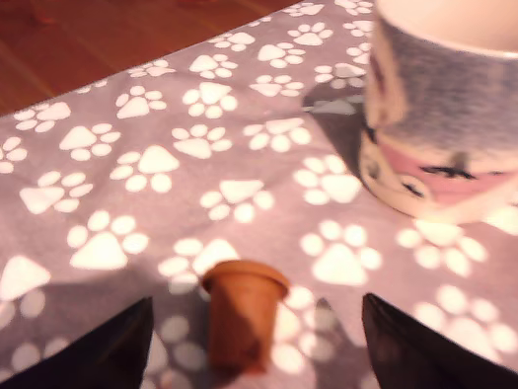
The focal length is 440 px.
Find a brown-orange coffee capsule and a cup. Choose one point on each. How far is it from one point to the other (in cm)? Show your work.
Brown-orange coffee capsule: pixel (244, 311), depth ≈ 14.0 cm
Cup: pixel (467, 89), depth ≈ 14.7 cm
Gap in the image plane ≈ 10.2 cm
Depth gap = 14.7 - 14.0 = 0.7 cm
Distance = √(gap in the image plane² + depth gap²) = √(10.2² + 0.7²) = 10.2 cm
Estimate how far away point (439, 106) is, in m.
0.156
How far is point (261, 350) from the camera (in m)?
0.139
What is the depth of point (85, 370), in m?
0.087
